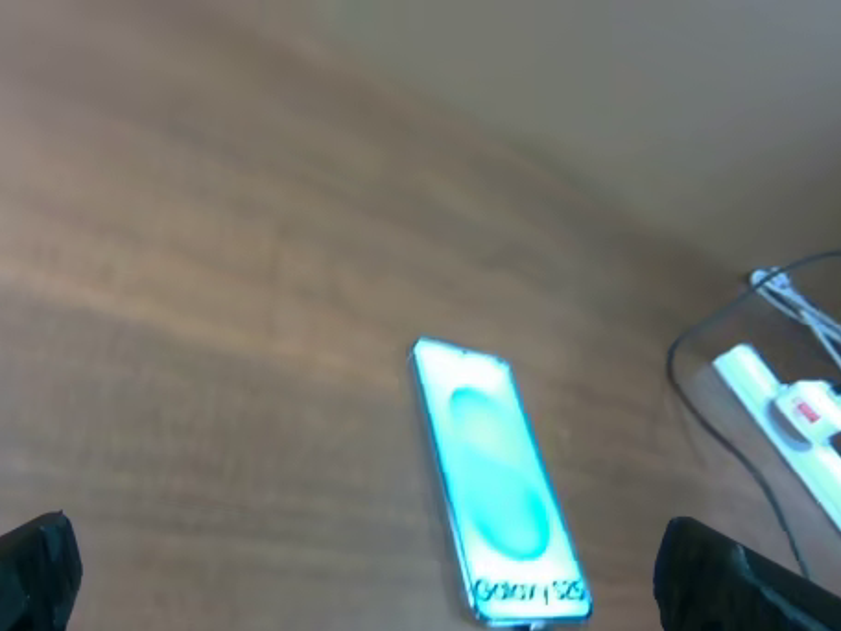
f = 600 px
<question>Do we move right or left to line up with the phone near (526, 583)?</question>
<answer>Right.</answer>
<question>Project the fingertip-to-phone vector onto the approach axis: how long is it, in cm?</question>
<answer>11.6 centimetres.</answer>
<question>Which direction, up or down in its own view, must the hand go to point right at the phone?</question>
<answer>Down.</answer>
